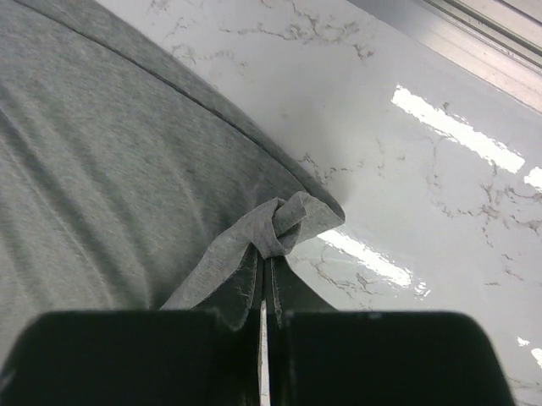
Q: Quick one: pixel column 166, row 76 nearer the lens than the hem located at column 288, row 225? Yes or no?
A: no
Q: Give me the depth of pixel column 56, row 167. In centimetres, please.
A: 27.8cm
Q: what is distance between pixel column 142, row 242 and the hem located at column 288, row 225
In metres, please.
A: 0.174m
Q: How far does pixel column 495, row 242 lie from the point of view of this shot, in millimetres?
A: 205mm
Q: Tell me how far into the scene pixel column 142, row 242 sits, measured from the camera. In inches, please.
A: 11.1in
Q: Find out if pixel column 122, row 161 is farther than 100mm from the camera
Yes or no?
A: yes
